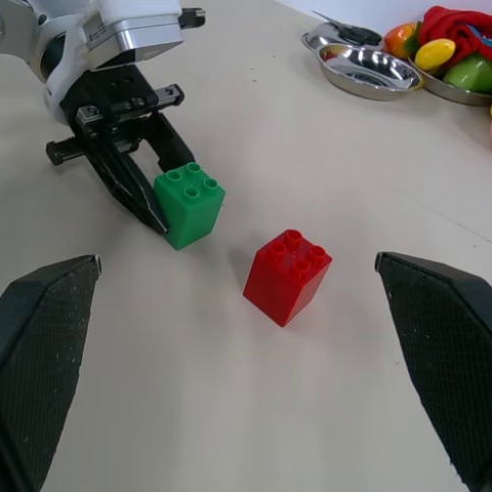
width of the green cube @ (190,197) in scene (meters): 0.04
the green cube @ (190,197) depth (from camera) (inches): 10
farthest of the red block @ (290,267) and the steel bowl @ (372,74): steel bowl
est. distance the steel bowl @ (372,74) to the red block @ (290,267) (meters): 0.46
